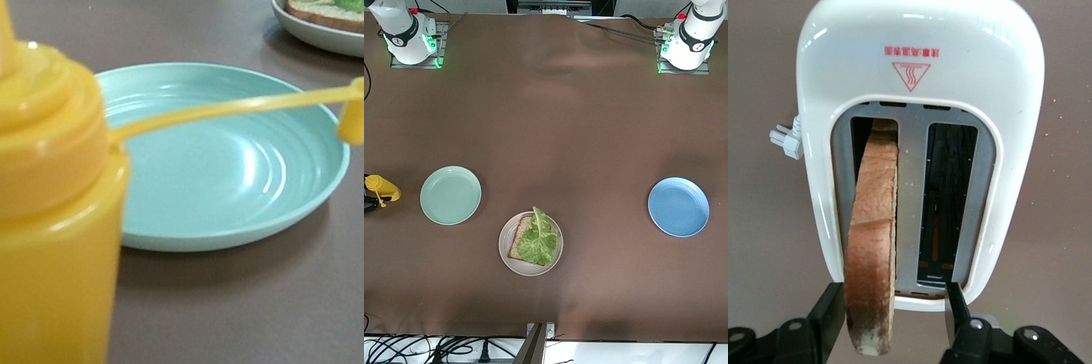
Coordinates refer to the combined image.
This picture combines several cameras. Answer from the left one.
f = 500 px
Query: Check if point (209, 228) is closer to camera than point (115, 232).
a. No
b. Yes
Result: a. No
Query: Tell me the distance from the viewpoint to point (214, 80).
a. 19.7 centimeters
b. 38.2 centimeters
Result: b. 38.2 centimeters
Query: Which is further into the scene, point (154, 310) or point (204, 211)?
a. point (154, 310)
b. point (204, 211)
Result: b. point (204, 211)
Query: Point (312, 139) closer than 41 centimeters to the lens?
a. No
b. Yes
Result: b. Yes
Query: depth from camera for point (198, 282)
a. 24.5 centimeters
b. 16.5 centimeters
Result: a. 24.5 centimeters
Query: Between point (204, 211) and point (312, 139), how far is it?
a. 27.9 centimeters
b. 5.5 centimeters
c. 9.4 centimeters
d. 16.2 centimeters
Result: c. 9.4 centimeters
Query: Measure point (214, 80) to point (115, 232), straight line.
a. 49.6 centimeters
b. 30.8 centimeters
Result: b. 30.8 centimeters
